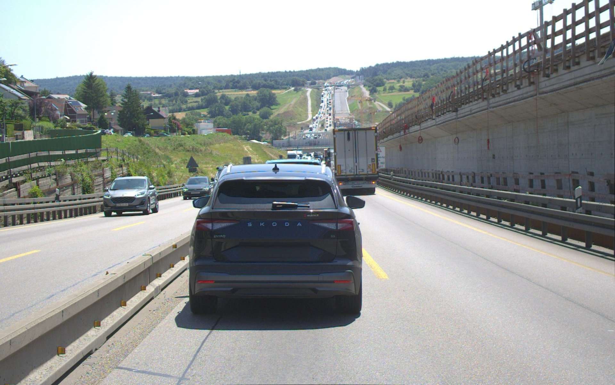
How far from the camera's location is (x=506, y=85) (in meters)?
44.3

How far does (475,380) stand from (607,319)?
12.4 feet

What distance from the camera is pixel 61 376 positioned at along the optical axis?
25.4 feet

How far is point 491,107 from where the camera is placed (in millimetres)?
48740

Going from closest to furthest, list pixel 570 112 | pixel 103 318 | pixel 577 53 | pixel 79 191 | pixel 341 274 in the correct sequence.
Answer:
pixel 103 318, pixel 341 274, pixel 577 53, pixel 570 112, pixel 79 191

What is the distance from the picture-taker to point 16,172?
40858 millimetres

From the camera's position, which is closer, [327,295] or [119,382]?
[119,382]

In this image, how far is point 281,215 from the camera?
34.3 ft

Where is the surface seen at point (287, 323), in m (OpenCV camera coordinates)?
(-0.19, 1.34, 11.03)

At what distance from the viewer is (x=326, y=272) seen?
414 inches

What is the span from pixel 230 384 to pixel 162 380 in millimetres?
619

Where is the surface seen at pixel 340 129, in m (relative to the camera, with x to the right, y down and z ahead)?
(2.10, -3.46, 64.64)

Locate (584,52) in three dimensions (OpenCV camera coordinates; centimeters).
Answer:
(799, -386, 3144)

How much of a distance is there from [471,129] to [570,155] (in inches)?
959

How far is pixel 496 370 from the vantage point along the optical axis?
27.7 ft

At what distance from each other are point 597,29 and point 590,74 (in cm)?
182

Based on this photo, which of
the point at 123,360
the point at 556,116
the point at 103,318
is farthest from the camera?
the point at 556,116

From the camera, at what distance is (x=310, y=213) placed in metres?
10.5

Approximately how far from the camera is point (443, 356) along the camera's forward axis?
29.6 ft

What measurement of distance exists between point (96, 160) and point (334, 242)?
47.5 meters

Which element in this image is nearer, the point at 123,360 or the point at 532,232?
the point at 123,360

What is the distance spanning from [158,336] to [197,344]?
2.28 feet

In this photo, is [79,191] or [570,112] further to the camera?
[79,191]
